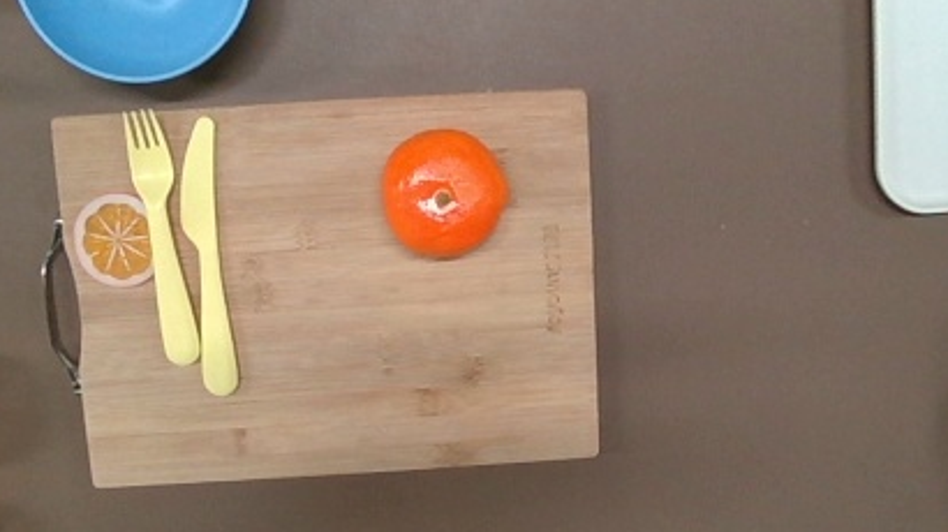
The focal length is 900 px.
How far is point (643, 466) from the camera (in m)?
0.598
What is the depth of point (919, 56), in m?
0.570
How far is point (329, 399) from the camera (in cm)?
57.1
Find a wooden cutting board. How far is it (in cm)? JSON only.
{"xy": [391, 357], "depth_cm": 56.9}
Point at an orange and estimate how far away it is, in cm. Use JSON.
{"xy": [447, 193], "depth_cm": 49.9}
